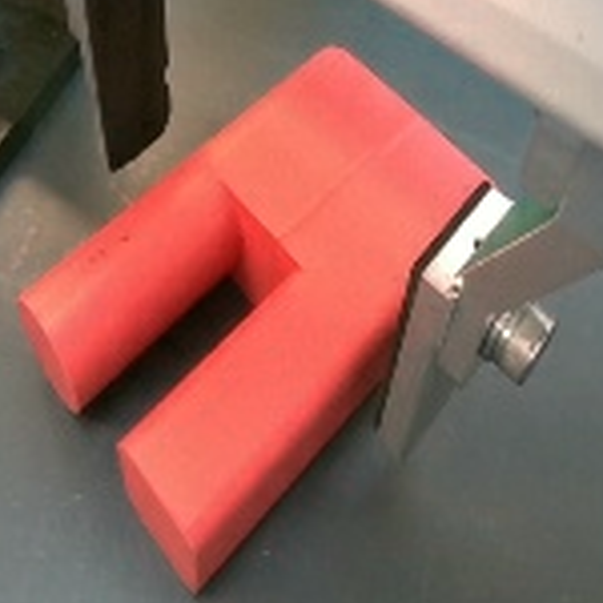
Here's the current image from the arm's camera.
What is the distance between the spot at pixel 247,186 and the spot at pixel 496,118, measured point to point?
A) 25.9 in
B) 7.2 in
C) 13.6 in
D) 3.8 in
D)
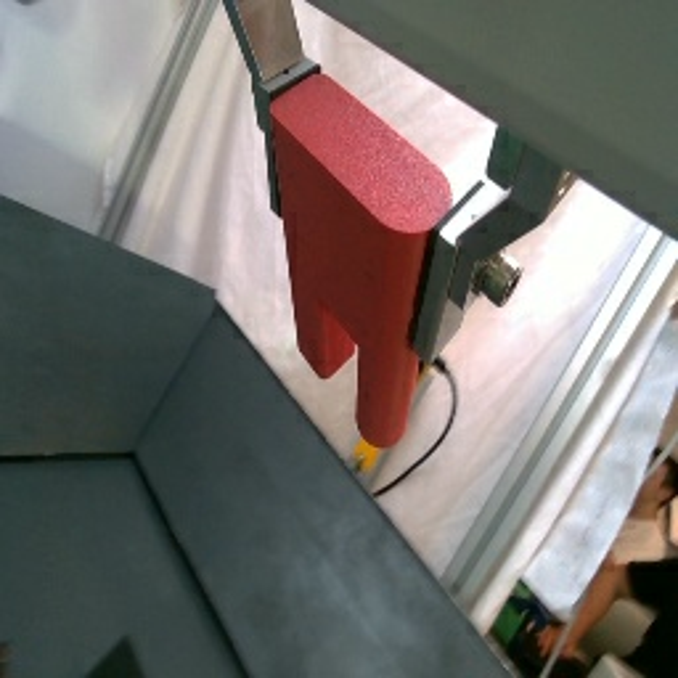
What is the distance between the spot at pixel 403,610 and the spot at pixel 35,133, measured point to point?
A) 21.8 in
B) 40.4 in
B)
